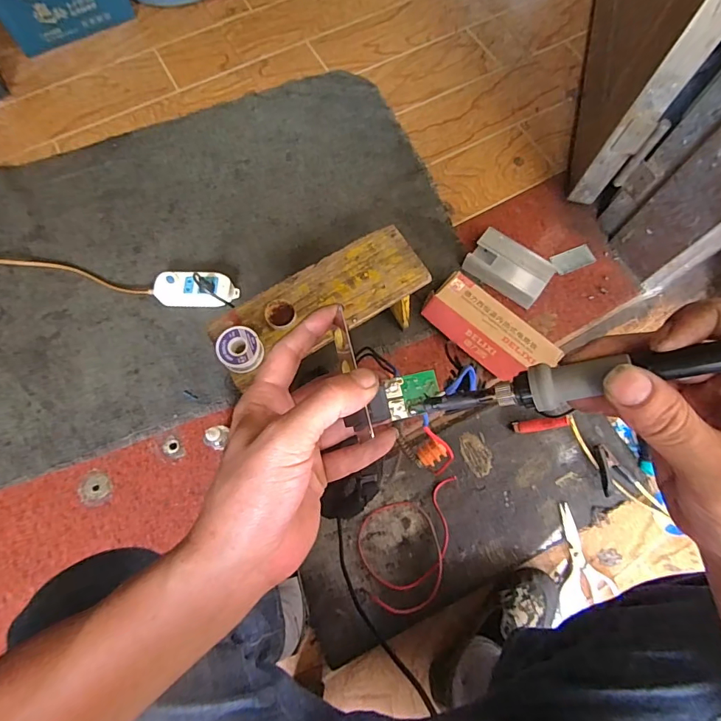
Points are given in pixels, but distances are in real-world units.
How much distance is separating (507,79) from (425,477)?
0.898m

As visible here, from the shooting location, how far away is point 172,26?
1.023 m

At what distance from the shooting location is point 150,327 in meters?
0.775

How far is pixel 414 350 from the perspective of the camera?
77.6cm

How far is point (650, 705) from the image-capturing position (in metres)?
0.351

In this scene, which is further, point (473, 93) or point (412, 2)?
point (412, 2)

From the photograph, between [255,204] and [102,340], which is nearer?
[102,340]

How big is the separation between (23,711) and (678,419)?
0.319 m

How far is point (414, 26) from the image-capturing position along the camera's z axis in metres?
1.028

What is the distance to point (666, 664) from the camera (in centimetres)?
35.1

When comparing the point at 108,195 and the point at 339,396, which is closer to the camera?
the point at 339,396

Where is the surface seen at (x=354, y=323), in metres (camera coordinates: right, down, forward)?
(-0.008, -0.051, 0.586)

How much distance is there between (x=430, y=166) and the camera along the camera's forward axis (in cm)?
89.7

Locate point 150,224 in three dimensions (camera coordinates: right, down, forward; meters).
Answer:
(-0.416, -0.269, 0.848)

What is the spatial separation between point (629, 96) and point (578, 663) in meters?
0.765

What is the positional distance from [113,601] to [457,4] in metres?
1.350

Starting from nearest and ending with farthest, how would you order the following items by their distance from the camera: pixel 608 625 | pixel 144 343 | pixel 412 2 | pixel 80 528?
1. pixel 608 625
2. pixel 80 528
3. pixel 144 343
4. pixel 412 2

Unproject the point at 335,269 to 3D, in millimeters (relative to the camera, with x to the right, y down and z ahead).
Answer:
(-36, -129, 609)

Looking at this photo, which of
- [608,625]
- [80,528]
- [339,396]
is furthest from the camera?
[80,528]

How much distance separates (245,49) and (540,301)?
88.0 cm

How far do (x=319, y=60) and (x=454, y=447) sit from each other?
90.6 cm

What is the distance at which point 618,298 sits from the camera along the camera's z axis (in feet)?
2.636

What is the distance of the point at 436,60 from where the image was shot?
994mm
